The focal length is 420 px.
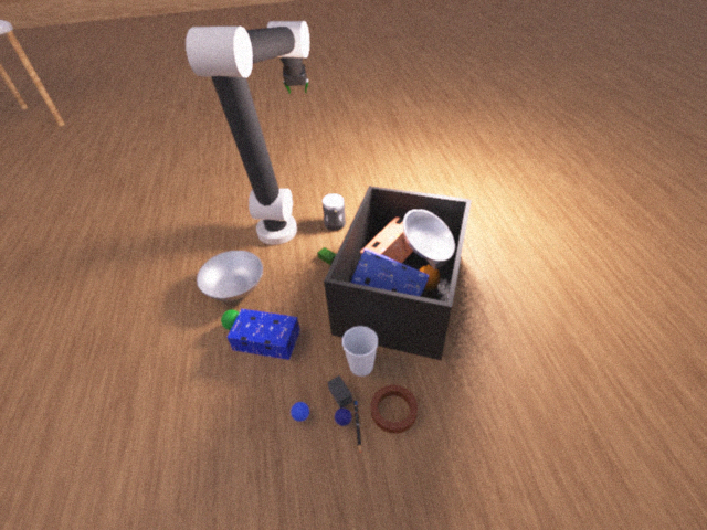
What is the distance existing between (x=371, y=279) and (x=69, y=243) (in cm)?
112.2

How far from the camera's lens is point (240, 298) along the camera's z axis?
4.125 ft

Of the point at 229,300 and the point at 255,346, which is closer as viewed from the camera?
the point at 255,346

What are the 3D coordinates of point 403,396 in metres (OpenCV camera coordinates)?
(0.120, 0.315, 1.002)

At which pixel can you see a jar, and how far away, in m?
[334, 212], 1.389 m

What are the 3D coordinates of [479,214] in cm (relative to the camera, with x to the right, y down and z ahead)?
(44.6, -17.7, 148.1)

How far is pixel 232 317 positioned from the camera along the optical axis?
3.745ft

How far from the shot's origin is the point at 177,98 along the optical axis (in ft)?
7.483

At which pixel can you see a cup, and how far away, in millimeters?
(360, 346), 1070 millimeters

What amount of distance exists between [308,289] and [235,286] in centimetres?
22.6

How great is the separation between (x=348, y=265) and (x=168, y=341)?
1.772 feet

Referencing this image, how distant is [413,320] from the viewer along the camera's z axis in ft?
3.270

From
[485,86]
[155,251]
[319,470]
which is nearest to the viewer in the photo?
[319,470]

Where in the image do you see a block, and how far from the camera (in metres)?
(339,391), 0.991 metres

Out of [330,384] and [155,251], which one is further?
[155,251]

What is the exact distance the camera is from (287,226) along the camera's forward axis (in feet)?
4.681

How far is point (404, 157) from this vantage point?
1.765 metres

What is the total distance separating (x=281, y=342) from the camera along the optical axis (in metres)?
1.066

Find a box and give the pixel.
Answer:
[264, 334]

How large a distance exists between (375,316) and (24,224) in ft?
4.612

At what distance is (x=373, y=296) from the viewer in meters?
0.977
